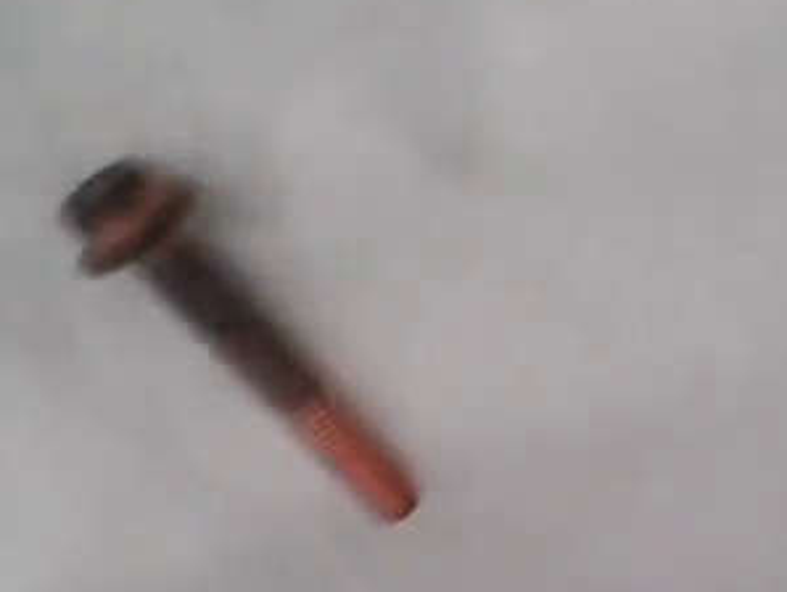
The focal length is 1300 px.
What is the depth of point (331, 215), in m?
0.205
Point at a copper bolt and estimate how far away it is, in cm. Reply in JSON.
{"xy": [233, 336], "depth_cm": 19.4}
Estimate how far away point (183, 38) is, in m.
0.189
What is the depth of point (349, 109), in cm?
20.1
